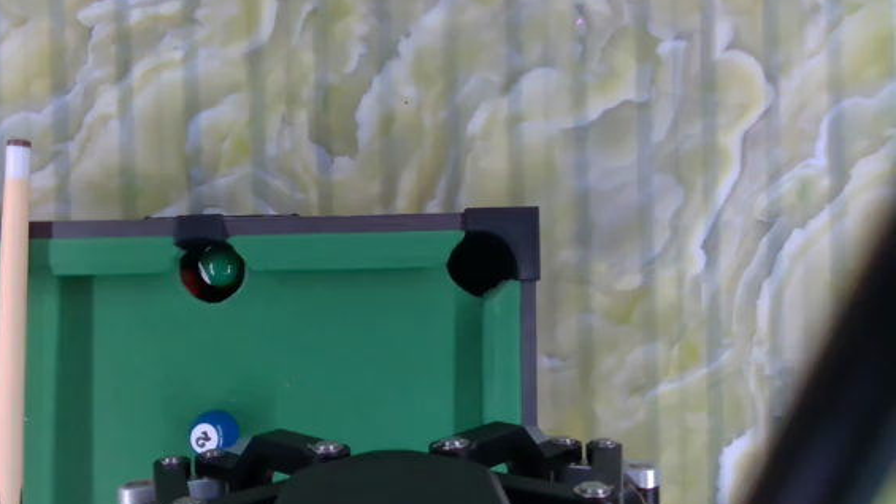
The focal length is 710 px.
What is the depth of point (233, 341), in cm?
38.0
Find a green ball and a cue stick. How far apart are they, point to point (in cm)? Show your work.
Green ball: pixel (221, 265), depth ≈ 38.3 cm
Cue stick: pixel (5, 465), depth ≈ 34.9 cm
Difference across the image ≈ 13.6 cm
Depth difference = 38.3 − 34.9 = 3.4 cm
Distance = √(difference across the image² + depth difference²) = √(13.6² + 3.4²) = 14.0 cm
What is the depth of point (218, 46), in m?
0.430
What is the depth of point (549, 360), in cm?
44.0
